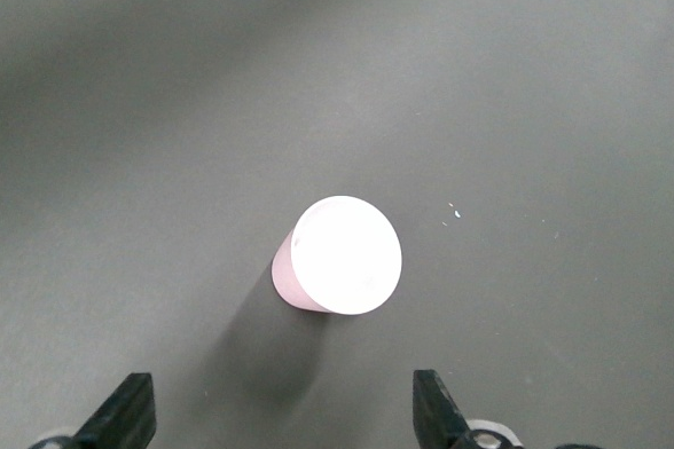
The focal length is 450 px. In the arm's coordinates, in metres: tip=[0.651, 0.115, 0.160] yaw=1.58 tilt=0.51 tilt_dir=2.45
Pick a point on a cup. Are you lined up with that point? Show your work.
Cup: pixel (338, 260)
Spot straight below the gripper: (221, 386)
Gap right in the image ≈ 0.060 m
Gap up in the image ≈ 0.075 m
Image right, in the arm's axes = (cos(yaw), sin(yaw)) = (cos(1.58), sin(1.58)) = (-0.009, 1.000)
Image up, in the arm's axes = (-sin(yaw), cos(yaw)) = (-1.000, -0.009)
Move = gap right * image right + gap up * image up = 0.060 * (-0.009, 1.000) + 0.075 * (-1.000, -0.009) = (-0.076, 0.059) m
Goal = tip + move = (0.651, 0.115) + (-0.076, 0.059) = (0.575, 0.174) m
Distance to move = sqrt((-0.076)^2 + 0.059^2) = 0.096 m
Lined up (within 0.02 m)? 0.096 >= 0.02, so no
